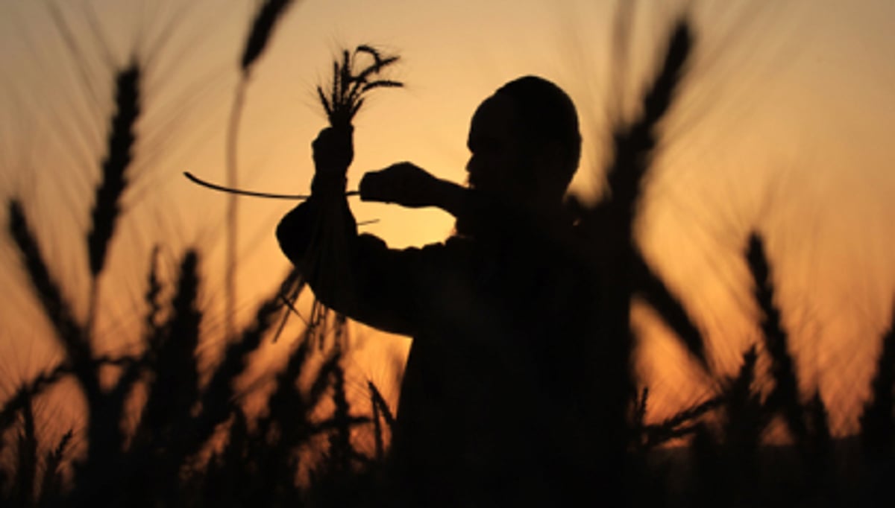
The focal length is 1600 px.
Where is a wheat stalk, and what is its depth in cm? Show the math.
Pixel: (113, 165)
Endpoints: (94, 276), (135, 63)
Size in the image = √((135 − 94)² + (276 − 63)²) = 217 px
Physical size ≈ 9.5 cm
Depth = focal length × physical size / size in the image = 1600 × 9.5 / 217 = 70.0 cm
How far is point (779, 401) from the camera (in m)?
0.56
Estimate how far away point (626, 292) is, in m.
0.48
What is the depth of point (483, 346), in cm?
52.3
